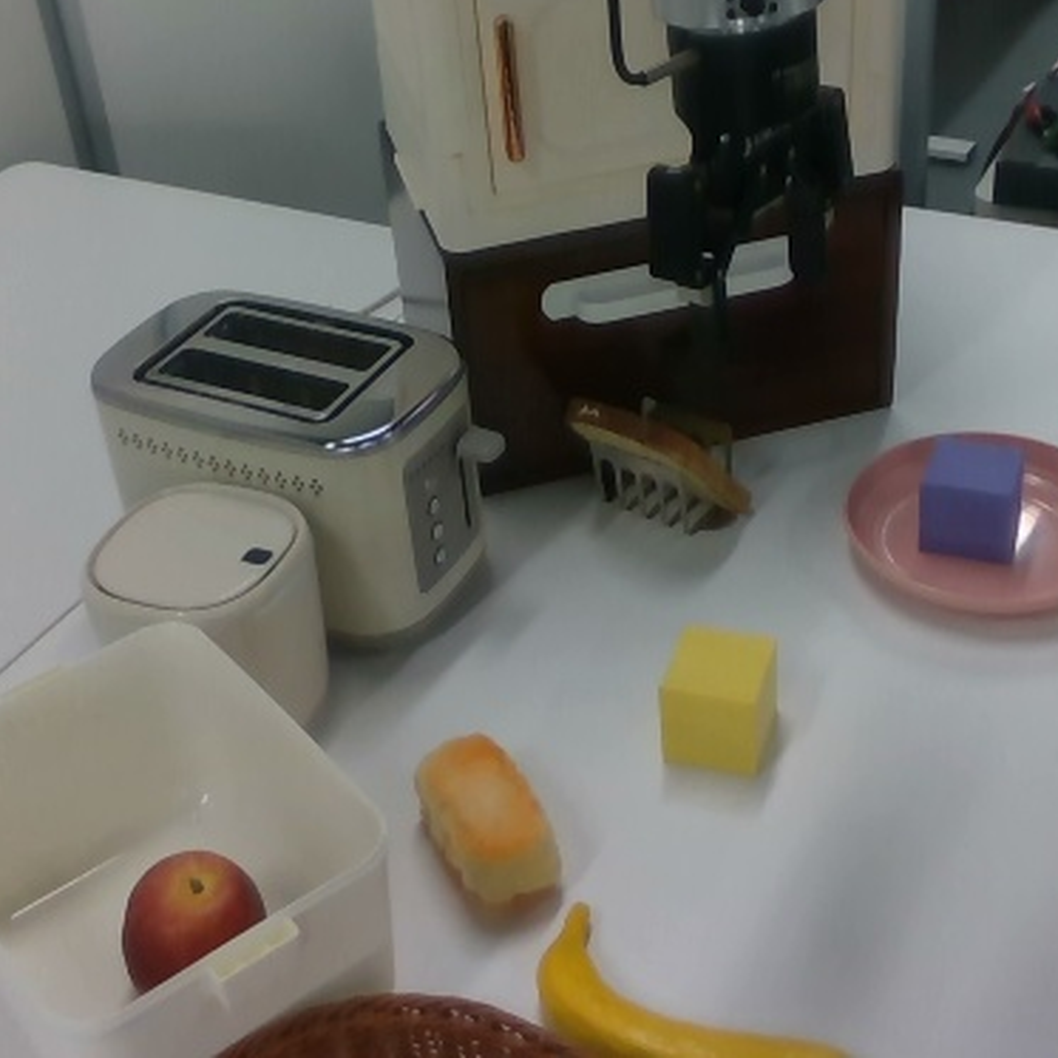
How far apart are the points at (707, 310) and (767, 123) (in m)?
0.102
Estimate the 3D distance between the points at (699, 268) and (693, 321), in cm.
4.3
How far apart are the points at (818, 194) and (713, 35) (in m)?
0.121
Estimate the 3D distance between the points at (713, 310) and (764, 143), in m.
0.090
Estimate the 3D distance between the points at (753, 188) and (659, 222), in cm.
5.3
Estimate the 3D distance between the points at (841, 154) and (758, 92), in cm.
11.3
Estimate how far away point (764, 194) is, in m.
0.899
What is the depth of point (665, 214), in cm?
86.4
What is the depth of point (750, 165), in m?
0.880
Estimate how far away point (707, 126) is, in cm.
86.3
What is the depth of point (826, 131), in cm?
93.6
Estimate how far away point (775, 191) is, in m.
0.906
